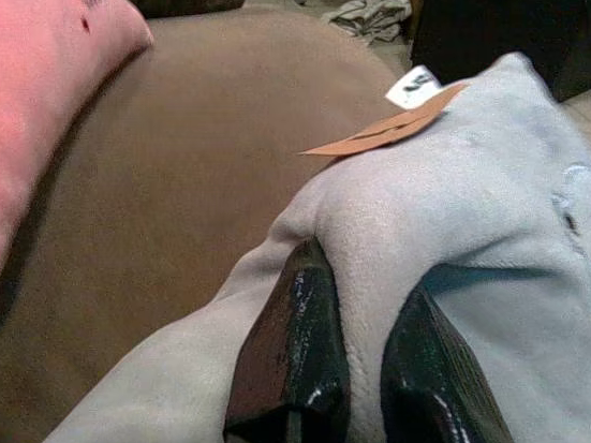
the depth at the spot at pixel (53, 264)?
(A) 6 inches
(B) 11 inches
-> (B) 11 inches
what is distance of the spot at pixel (578, 419) to the camera
(A) 2 inches
(B) 7 inches
(C) 1 inch
(D) 4 inches
-> (D) 4 inches
how far apart the spot at pixel (286, 253) and the spot at pixel (503, 324)
(A) 2 inches
(B) 1 inch
-> (A) 2 inches
What's the depth of the spot at pixel (372, 186) in this frame?
-> 3 inches.
distance camera the spot at pixel (503, 324)
(A) 4 inches
(B) 2 inches
-> (A) 4 inches
Not the pixel distance, the real one: how far is the spot at pixel (578, 419) from the spot at pixel (105, 89)?
(A) 17 inches
(B) 8 inches
-> (A) 17 inches
